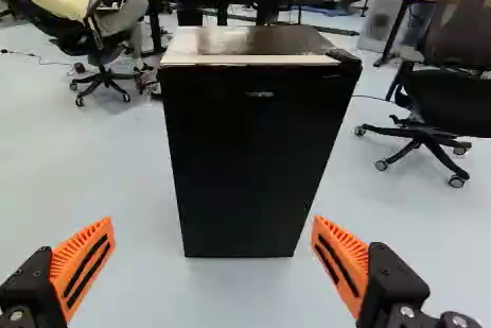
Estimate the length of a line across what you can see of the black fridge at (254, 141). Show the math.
Physical size ≈ 45.9 cm
Opposite edges: (168, 141), (334, 141)
Size in the image = 334 − 168 = 166 px
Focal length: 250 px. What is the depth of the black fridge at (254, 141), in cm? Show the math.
Distance = focal length × physical size / size in the image = 250 × 45.9 / 166 = 69.1 cm
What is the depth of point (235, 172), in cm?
76.8
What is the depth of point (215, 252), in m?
1.044
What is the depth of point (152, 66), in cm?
294.8
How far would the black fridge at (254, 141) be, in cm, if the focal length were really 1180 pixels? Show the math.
Distance = focal length × physical size / size in the image = 1180 × 45.9 / 166 = 326.3 cm
